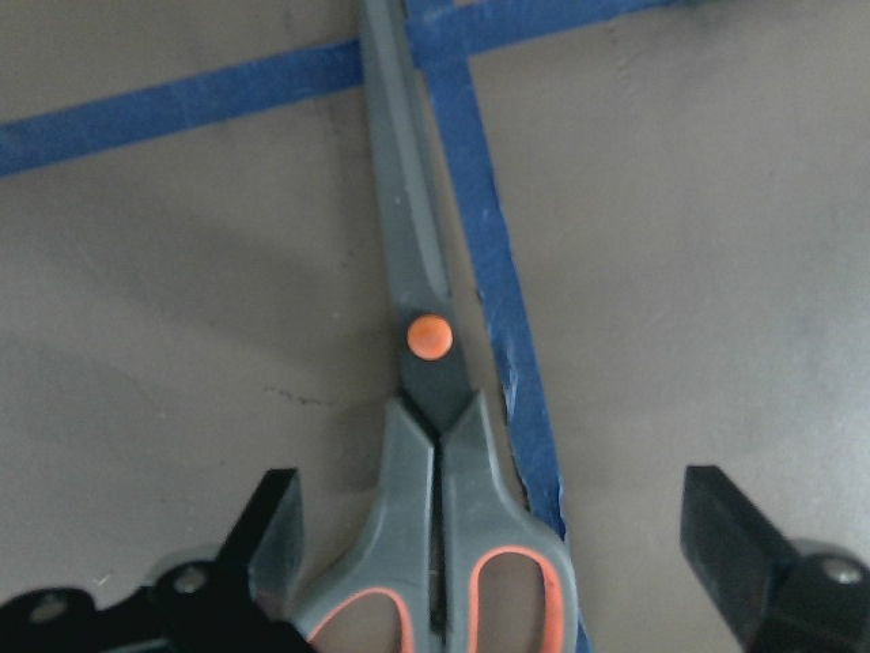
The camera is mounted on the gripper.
end effector tip to the scissors at pixel column 431, row 395 distance - 1 in
